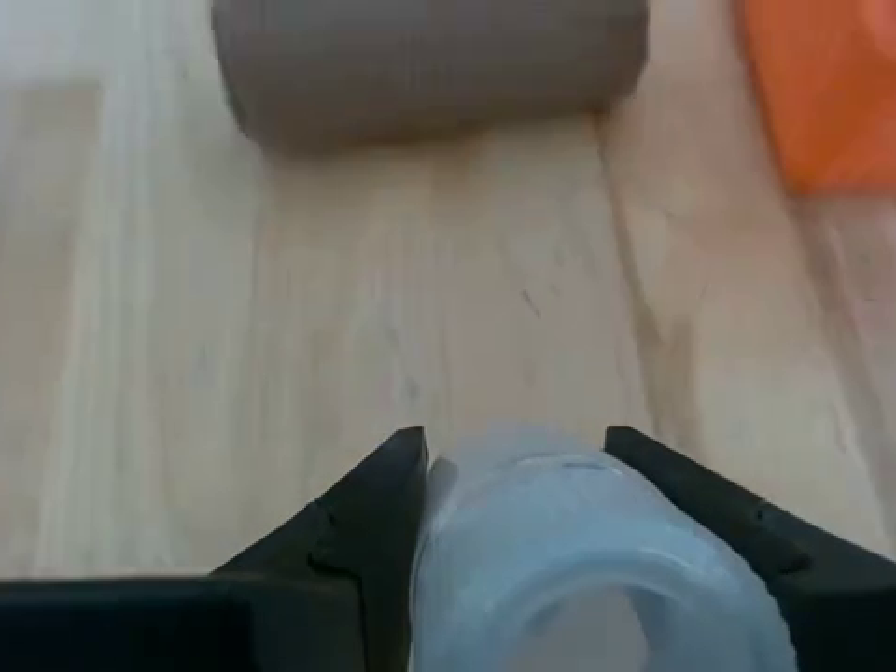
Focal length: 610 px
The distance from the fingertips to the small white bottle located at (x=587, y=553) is four centimetres.
